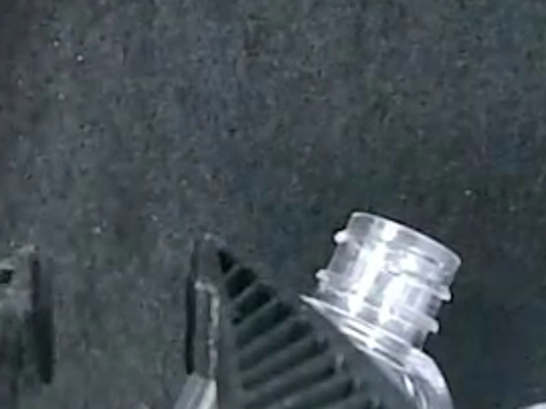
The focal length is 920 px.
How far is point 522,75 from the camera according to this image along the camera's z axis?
192 mm

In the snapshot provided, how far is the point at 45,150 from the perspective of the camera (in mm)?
195

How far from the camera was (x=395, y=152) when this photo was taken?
0.19 m

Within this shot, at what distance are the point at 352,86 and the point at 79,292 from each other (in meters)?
0.07

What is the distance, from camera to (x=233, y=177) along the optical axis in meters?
0.19

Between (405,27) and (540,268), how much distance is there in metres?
0.05

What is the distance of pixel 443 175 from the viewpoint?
0.627ft

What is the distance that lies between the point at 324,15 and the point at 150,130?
0.142ft

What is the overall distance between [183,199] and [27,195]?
0.03 metres

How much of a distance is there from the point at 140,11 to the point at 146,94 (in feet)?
0.06

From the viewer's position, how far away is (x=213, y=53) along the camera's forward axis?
0.19m

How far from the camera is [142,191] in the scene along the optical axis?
193 mm

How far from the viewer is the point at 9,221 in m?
0.19

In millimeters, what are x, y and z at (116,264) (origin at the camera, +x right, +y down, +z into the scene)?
(-33, 13, 192)

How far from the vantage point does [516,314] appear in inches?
7.52

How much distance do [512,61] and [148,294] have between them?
3.43 inches

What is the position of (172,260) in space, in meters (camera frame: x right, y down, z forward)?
(-0.021, 0.012, 0.192)

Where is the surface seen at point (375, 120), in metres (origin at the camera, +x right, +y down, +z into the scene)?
(0.020, -0.017, 0.191)
